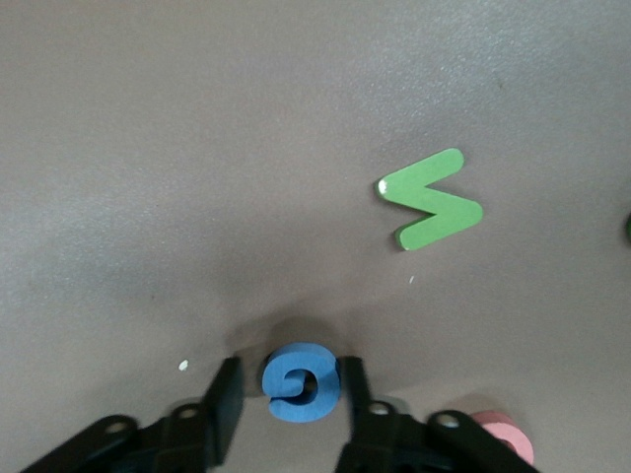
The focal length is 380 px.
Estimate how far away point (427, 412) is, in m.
0.161
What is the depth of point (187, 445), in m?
0.094
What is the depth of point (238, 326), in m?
0.155
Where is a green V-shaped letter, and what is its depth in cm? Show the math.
Position in the image: (431, 200)
Opposite edges: (415, 163), (446, 236)
Apparent size = √((446 - 415)² + (236 - 163)²) = 79 px
True size ≈ 2.9 cm
Distance from the camera = focal length × true size / apparent size = 380 × 2.9 / 79 = 13.9 cm
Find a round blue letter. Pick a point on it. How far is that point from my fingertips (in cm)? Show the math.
Where the fingertips would meet: pixel (292, 376), depth ≈ 16.4 cm
Round blue letter: pixel (301, 382), depth ≈ 15.2 cm
Forward = object depth - fingertip depth = 15.2 - 16.4 = -1.2 cm
Right of the fingertips ≈ 0.4 cm
Down from the fingertips ≈ -0.2 cm
Total distance = √(forward² + right² + down²) = √((-1.2)² + 0.4² + (-0.2)²) = 1.3 cm
